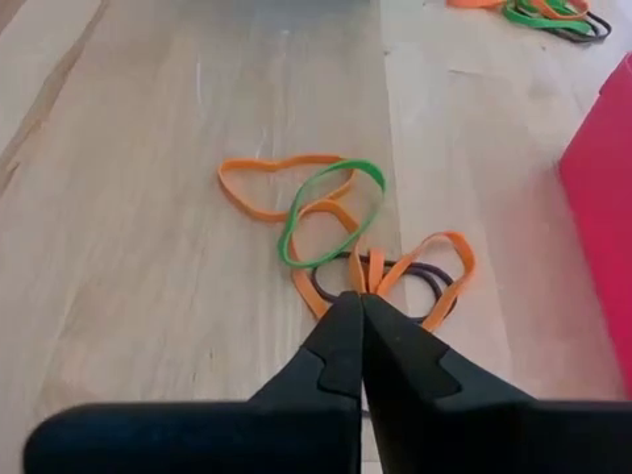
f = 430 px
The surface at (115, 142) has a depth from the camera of twenty-two centimetres.
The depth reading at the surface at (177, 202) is twenty-one centimetres.
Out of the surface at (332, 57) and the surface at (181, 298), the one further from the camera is the surface at (332, 57).
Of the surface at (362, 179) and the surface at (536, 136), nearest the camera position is the surface at (362, 179).
